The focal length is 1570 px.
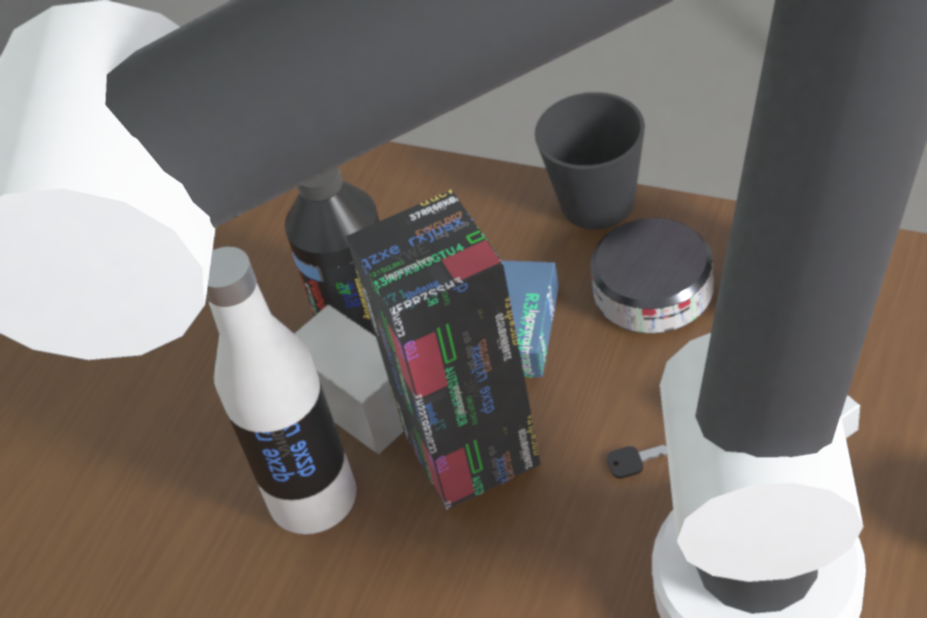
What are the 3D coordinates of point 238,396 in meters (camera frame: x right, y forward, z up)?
(-0.132, 0.921, -0.051)

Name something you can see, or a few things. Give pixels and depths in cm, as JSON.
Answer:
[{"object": "cup", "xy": [589, 143], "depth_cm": 117.6}, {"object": "can", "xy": [652, 275], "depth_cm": 108.1}]

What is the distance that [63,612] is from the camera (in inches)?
39.95

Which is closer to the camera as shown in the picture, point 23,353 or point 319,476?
point 319,476

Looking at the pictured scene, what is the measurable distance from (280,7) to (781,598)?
1.633 feet

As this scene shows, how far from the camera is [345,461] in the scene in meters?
1.015

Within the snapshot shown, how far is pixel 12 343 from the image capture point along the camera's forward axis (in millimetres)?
1175

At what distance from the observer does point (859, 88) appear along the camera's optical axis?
599mm

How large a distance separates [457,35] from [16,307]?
196 millimetres

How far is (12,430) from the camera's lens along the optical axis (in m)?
1.121

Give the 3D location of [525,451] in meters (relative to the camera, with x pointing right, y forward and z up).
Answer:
(0.040, 1.017, -0.093)

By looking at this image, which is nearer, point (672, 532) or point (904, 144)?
point (904, 144)

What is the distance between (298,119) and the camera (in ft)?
1.835

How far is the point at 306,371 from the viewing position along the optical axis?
0.932 m

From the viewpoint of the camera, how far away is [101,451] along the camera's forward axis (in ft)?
3.597

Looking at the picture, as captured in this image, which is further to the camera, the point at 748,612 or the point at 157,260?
the point at 748,612

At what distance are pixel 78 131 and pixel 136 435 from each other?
569mm
